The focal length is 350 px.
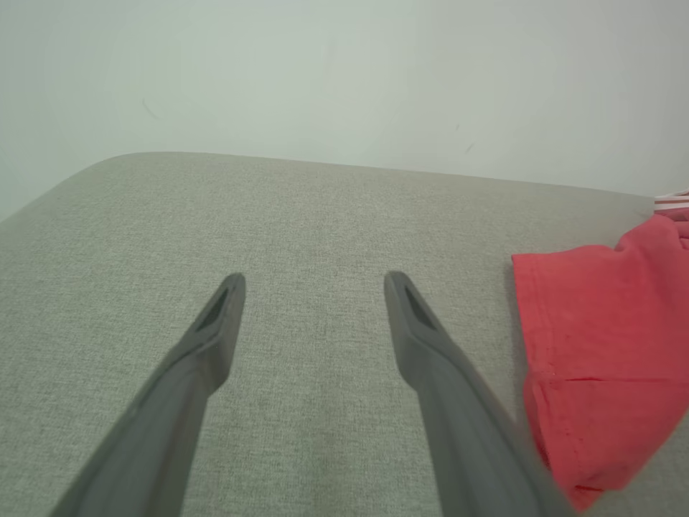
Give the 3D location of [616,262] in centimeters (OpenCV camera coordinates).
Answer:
(20.3, 0.3, 27.1)

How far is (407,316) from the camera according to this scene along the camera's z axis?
0.09m

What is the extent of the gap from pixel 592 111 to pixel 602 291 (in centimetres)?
54.2

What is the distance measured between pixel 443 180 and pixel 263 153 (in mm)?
347

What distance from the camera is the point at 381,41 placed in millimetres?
569

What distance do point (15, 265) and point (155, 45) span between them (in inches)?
18.59

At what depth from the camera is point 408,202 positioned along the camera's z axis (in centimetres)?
38.0

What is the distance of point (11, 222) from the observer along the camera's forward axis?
0.30 metres

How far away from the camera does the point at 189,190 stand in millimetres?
356

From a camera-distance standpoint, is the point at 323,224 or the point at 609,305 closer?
the point at 609,305

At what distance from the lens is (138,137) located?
61.4 centimetres

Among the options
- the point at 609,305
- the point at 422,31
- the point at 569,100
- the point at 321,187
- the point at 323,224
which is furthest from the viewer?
the point at 569,100

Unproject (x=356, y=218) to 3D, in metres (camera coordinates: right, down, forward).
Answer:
(0.011, -0.037, 0.332)

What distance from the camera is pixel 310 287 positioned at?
250mm

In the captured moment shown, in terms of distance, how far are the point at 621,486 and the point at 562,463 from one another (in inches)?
1.43

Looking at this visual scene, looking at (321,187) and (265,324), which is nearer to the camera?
(265,324)

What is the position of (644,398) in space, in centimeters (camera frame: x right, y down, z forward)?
(15.7, 7.3, 18.5)

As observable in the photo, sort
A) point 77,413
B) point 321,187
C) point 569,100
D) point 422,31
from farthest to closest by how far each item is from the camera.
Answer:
point 569,100
point 422,31
point 321,187
point 77,413

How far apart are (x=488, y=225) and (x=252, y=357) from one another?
0.863ft

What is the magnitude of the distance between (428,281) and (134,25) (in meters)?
0.62

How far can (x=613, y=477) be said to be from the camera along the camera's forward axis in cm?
16.9

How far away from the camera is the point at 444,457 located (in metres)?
0.07
